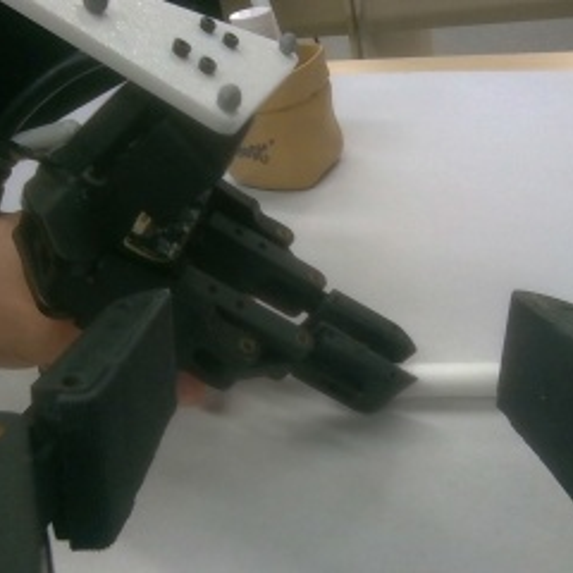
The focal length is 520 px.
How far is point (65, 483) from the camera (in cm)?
6.7
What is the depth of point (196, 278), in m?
0.161
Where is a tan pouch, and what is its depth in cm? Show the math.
Location: (292, 144)
Endpoints: (270, 189), (329, 77)
Apparent size = sqrt((329 - 270)^2 + (189 - 77)^2) = 127 px
True size: about 8.0 cm
Distance from the camera = focal length * true size / apparent size = 520 * 8.0 / 127 = 32.8 cm
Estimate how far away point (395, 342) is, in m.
0.196
